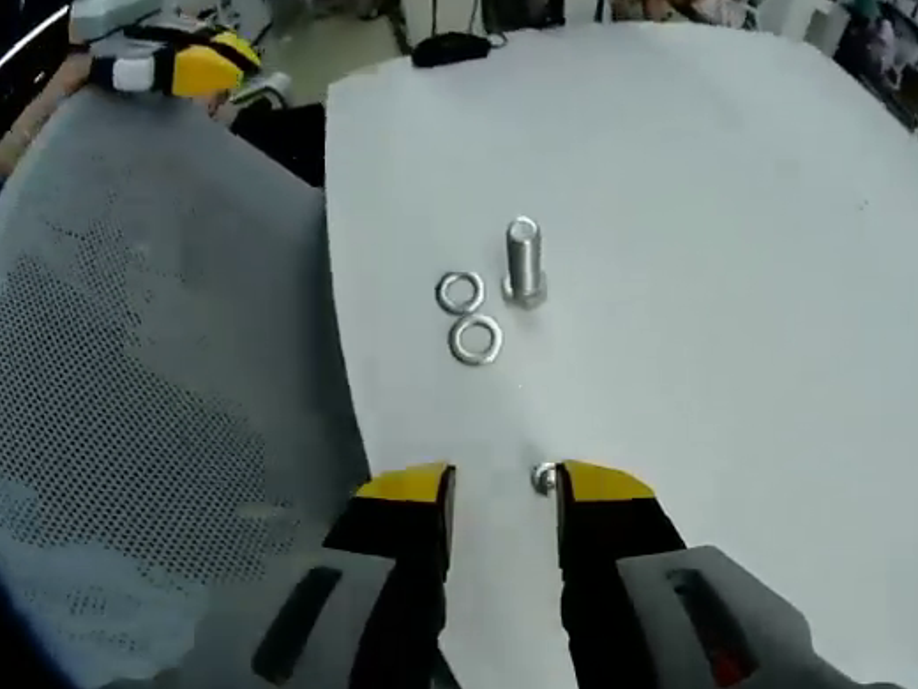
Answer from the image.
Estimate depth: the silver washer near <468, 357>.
The distance from the camera to the silver washer near <468, 357> is 9.7 inches.
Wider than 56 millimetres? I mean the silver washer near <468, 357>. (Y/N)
N.
